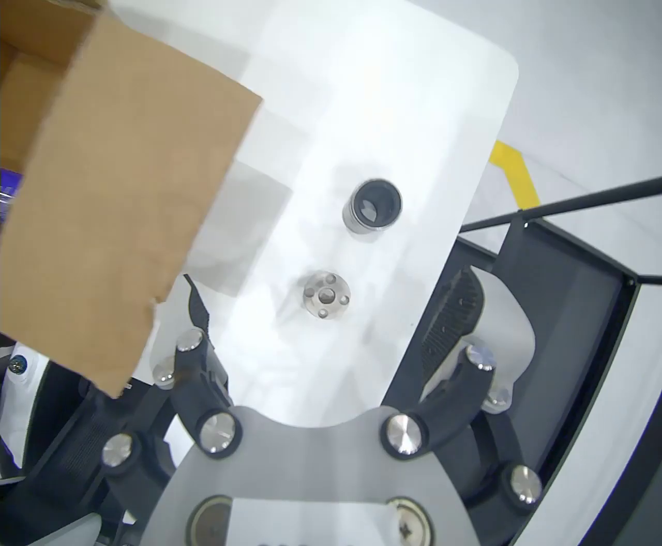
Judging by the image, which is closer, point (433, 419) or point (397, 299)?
point (433, 419)

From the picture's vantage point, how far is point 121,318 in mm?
161

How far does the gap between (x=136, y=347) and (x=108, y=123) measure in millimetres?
147

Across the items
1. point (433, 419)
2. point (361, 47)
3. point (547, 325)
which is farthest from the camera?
point (547, 325)

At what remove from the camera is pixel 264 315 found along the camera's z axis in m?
0.32

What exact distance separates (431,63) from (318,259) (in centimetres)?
29.5

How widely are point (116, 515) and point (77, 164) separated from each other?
903mm

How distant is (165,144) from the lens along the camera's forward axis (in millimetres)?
150

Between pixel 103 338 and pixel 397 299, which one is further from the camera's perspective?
pixel 397 299

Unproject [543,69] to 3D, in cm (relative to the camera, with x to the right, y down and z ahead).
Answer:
(97.8, -86.5, 94.4)

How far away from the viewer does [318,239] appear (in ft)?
1.02

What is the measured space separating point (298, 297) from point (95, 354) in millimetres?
198

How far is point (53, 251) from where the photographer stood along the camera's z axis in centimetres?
15.1

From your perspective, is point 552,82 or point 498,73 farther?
point 552,82

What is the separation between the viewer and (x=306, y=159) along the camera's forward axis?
30.2 cm

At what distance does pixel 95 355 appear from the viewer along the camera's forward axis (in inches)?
6.41

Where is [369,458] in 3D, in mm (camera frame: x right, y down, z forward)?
(11, 44, 54)

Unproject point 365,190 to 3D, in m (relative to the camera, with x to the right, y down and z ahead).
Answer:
(0.044, -0.077, 0.247)

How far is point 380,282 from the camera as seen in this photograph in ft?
1.03

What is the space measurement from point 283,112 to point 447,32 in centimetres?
24.7

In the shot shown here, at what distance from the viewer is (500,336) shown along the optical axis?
0.07 m

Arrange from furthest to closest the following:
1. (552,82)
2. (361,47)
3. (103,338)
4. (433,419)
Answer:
(552,82)
(361,47)
(103,338)
(433,419)

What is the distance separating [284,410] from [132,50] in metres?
0.38
